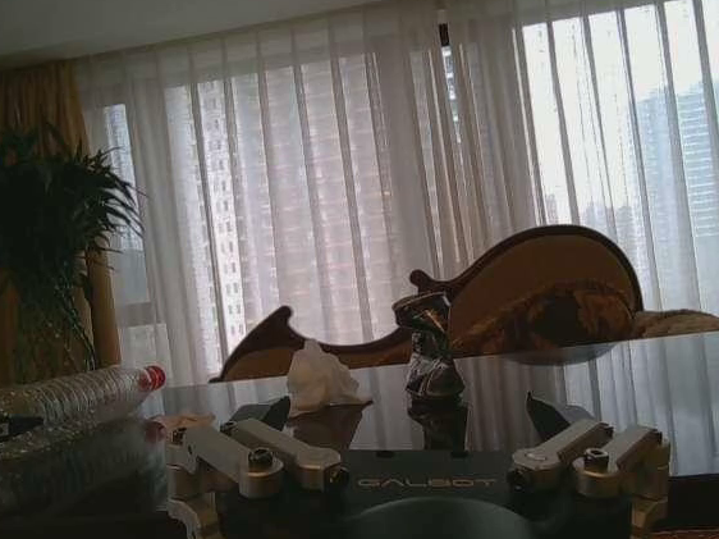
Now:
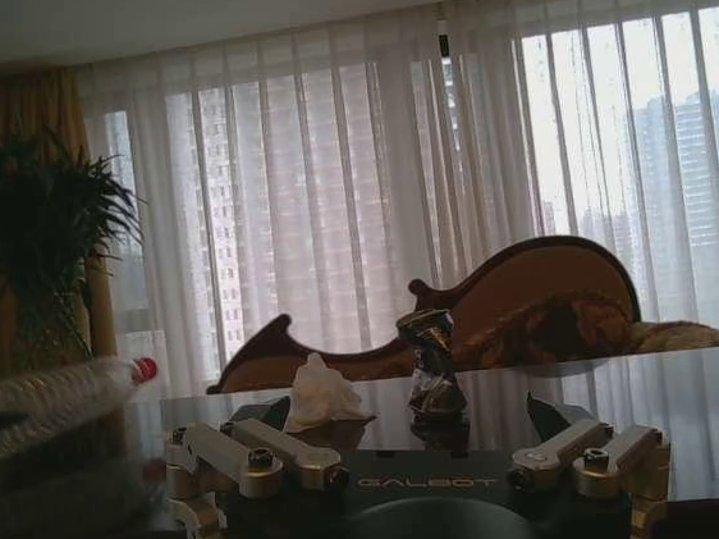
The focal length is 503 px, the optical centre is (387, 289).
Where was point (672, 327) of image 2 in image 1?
[674, 315]
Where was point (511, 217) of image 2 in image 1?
[512, 207]
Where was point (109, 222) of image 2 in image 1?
[109, 215]
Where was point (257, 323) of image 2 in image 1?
[259, 316]
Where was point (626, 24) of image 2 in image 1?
[628, 12]
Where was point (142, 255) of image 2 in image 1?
[143, 249]
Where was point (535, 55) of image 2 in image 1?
[536, 44]
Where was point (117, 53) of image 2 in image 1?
[115, 45]
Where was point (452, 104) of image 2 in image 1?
[453, 96]
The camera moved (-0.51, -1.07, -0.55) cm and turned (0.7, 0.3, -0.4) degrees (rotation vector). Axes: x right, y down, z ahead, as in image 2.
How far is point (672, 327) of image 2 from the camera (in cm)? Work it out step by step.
In image 1: (674, 315)
Lens distortion: small
Corrected for the turn = (674, 315) rotated by (-0.7, -0.3, 0.4) degrees = (671, 323)
Disparity in y = 323 − 327 = -4 px, too small to triangulate
Depth by eye ≈ 149.1 cm
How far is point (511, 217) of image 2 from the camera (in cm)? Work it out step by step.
In image 1: (512, 207)
Lens distortion: small
Corrected for the turn = (512, 207) rotated by (-0.7, -0.3, 0.4) degrees = (510, 214)
Disparity in y = 214 − 217 = -3 px, too small to triangulate
Depth by eye ≈ 250.8 cm
